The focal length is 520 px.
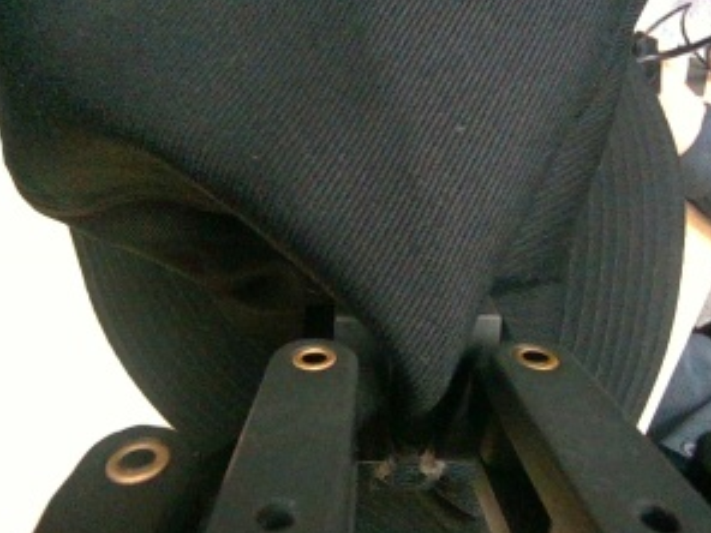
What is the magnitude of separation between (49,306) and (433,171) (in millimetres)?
433

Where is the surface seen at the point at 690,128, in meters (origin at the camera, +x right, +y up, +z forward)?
(0.279, 0.115, 0.435)

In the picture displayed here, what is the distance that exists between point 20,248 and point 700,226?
606 millimetres

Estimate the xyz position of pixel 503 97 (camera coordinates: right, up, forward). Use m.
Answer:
(0.022, 0.025, 0.076)

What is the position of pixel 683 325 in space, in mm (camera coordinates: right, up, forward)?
(289, -52, 462)

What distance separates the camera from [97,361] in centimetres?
41.0

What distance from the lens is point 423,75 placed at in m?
0.075

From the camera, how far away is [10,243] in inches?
16.84

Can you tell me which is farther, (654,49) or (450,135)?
(654,49)

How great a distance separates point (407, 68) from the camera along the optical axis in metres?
0.075

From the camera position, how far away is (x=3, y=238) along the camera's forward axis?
0.428 metres

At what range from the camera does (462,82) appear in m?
0.076

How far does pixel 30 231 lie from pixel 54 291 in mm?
58

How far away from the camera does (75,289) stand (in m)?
0.423

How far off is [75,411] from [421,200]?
41.2 cm

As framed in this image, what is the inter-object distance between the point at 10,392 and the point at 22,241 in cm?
12.4

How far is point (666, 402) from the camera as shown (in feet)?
1.568

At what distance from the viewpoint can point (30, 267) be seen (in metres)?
0.424
